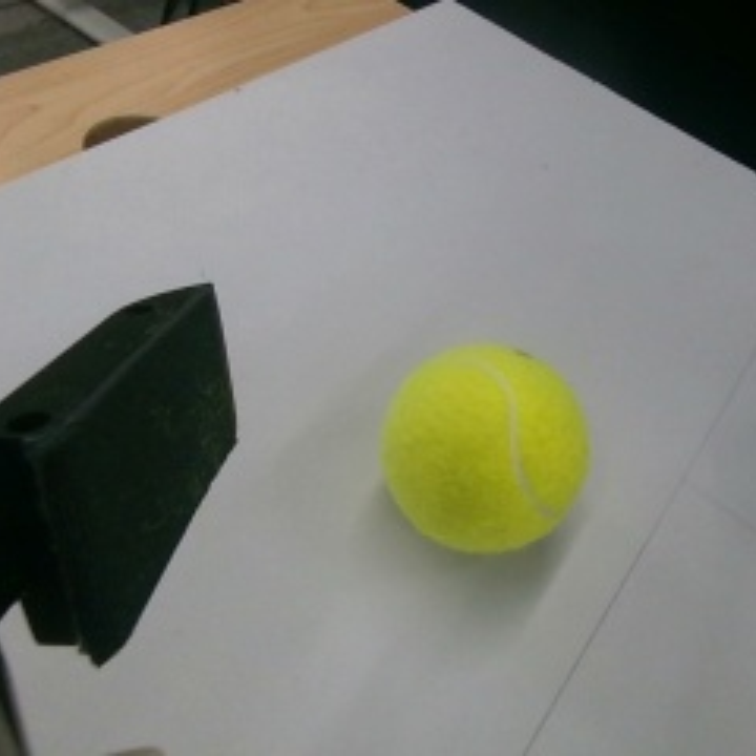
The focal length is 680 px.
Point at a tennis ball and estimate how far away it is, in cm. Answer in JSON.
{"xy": [483, 426], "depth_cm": 19.1}
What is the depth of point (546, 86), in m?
0.44
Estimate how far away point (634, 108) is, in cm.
44.2
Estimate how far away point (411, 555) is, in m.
0.23
